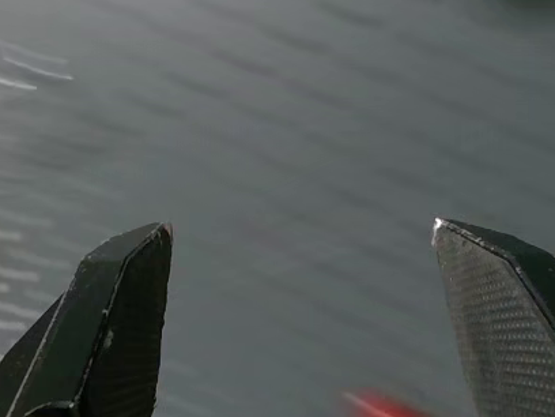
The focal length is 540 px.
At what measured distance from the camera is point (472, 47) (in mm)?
231

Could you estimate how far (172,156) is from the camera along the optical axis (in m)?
0.281

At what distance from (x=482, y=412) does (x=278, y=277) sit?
0.194 metres

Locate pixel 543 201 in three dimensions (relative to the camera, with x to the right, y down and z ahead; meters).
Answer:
(0.113, -0.003, 0.233)

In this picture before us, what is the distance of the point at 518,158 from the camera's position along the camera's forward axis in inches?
9.17

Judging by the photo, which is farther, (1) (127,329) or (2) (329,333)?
(2) (329,333)

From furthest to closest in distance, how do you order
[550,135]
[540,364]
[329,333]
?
1. [329,333]
2. [550,135]
3. [540,364]

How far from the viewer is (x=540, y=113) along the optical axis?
22.7 cm

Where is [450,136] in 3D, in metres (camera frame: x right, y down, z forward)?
(0.076, -0.032, 0.240)

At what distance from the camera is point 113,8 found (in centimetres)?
27.2

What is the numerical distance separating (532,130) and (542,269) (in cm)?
17.2

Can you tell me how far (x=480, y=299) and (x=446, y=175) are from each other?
0.540ft

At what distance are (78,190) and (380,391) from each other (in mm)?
194

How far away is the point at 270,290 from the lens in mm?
281

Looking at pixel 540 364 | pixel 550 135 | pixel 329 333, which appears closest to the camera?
pixel 540 364

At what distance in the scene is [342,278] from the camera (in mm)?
268

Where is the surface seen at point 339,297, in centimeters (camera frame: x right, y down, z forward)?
(3.0, 4.4, 27.0)

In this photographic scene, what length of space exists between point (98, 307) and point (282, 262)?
20.9cm

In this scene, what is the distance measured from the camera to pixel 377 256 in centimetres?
26.0

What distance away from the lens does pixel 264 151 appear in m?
0.267

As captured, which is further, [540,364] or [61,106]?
[61,106]

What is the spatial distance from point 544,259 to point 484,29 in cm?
17.6

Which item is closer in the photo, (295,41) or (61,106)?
(295,41)
